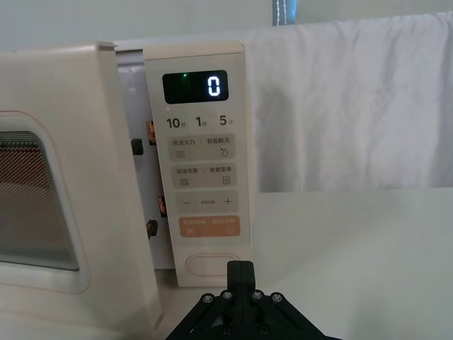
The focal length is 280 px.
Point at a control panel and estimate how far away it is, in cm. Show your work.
Location: (206, 163)
Opposite edges: (193, 43), (214, 286)
Apparent size = √((214 - 193)² + (286 - 43)²) = 244 px
Real size ≈ 23.7 cm
Depth = focal length × real size / apparent size = 280 × 23.7 / 244 = 27.2 cm
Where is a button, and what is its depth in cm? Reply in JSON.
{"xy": [211, 265], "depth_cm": 28.8}
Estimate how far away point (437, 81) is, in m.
0.530
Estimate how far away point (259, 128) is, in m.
0.588
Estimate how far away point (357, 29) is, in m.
0.513
